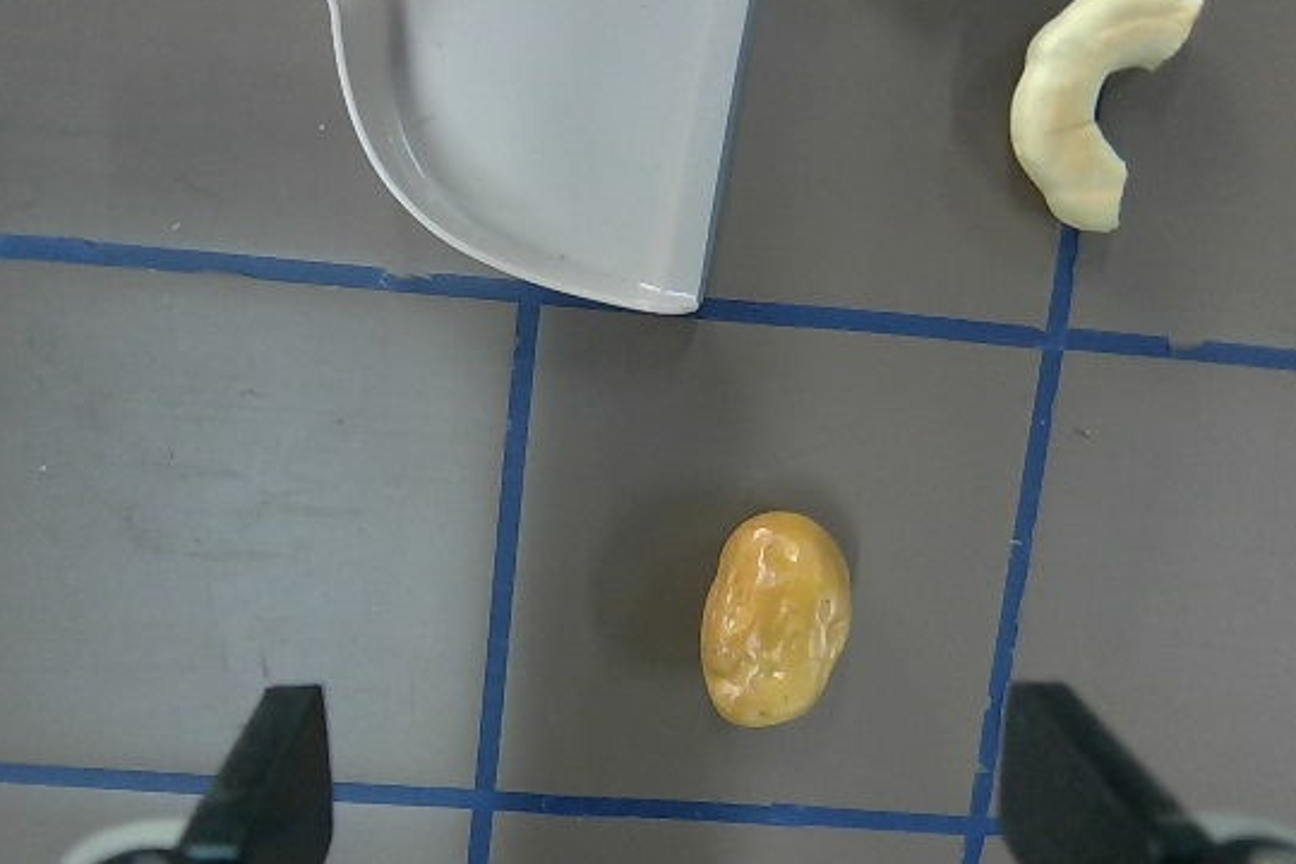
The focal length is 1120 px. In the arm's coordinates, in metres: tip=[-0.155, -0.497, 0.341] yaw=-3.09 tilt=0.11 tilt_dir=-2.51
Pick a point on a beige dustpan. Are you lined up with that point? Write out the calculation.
Beige dustpan: pixel (565, 66)
Where the gripper would land: (557, 416)
Offset right in the picture: about 0.006 m
Offset up in the picture: about 0.150 m
Picture right, in the arm's axes = (cos(yaw), sin(yaw)) = (cos(-3.09), sin(-3.09)) = (-0.999, -0.052)
Picture up, in the arm's axes = (-sin(yaw), cos(yaw)) = (0.052, -0.999)
Move = offset right * picture right + offset up * picture up = 0.006 * (-0.999, -0.052) + 0.150 * (0.052, -0.999) = (0.002, -0.150) m
Target = tip + move = (-0.155, -0.497) + (0.002, -0.150) = (-0.153, -0.647) m
Length of the move = sqrt(0.002^2 + (-0.150)^2) = 0.150 m
Lined up (within 0.02 m)? 0.150 >= 0.02, so no
